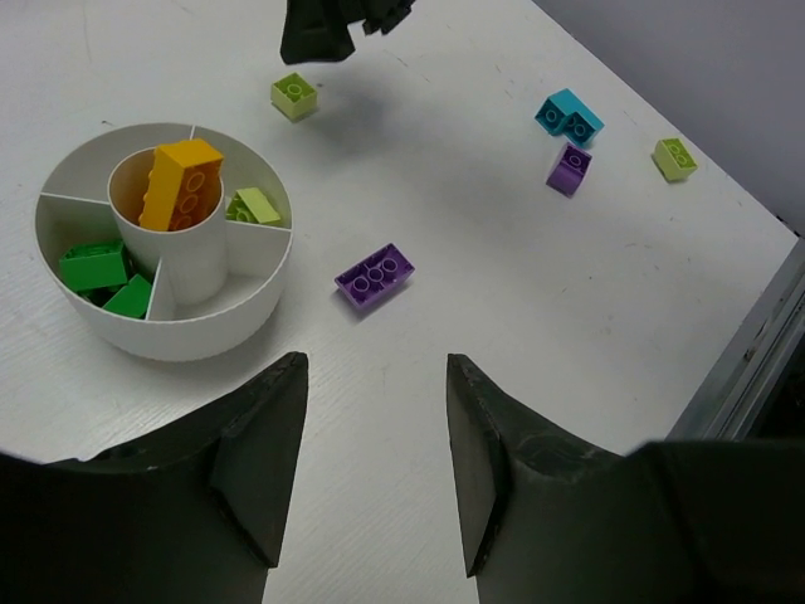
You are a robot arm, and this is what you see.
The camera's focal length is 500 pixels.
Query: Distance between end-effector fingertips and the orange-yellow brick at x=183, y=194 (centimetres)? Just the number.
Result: 19.1
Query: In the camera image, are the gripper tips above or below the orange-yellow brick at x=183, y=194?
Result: Below.
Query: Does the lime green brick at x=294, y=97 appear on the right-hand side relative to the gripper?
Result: Nope.
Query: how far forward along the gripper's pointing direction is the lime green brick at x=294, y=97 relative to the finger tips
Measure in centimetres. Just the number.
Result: 37.3
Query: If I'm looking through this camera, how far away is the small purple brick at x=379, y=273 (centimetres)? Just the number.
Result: 41.4
